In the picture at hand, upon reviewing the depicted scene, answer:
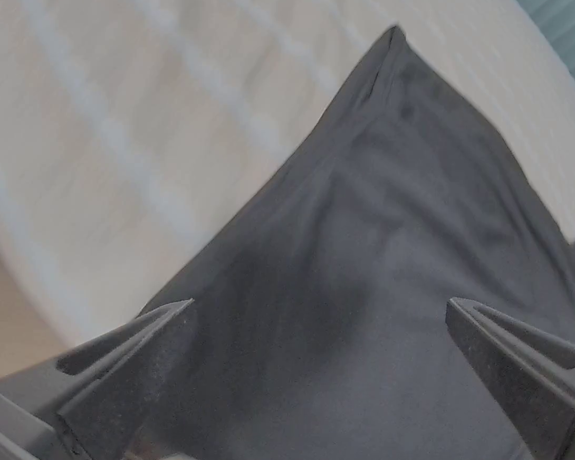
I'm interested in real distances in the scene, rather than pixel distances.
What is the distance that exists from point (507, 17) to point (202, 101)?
0.869 m

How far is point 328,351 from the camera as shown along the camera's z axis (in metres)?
0.159

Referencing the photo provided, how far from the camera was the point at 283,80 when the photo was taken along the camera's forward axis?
18.3 cm

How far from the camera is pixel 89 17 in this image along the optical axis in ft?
0.454

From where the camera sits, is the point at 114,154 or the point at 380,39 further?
the point at 380,39

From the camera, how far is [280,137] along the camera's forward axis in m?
0.176

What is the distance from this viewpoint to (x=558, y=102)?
43.9 cm

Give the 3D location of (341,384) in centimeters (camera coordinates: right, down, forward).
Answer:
(3.0, 9.5, 15.9)

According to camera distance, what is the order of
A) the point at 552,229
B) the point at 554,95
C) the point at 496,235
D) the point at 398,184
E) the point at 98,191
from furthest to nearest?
the point at 554,95 → the point at 552,229 → the point at 496,235 → the point at 398,184 → the point at 98,191

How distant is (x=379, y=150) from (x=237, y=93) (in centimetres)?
11.2

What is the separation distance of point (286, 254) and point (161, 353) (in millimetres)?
91

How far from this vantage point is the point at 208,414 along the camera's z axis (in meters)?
0.137

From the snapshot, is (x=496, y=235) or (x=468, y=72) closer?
(x=496, y=235)

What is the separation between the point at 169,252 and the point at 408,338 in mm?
161

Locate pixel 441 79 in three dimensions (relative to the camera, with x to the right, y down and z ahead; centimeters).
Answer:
(16.6, -15.7, 23.6)

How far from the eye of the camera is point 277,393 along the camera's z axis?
147 mm

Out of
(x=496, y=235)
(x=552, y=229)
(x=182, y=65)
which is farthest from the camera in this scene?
(x=552, y=229)

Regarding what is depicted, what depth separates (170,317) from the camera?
0.090 metres

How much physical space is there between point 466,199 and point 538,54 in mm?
771

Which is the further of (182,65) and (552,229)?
(552,229)

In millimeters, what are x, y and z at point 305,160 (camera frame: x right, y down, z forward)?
(12, -46, 176)

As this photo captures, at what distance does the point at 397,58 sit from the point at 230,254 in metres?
0.239

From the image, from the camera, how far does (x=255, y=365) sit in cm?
14.6
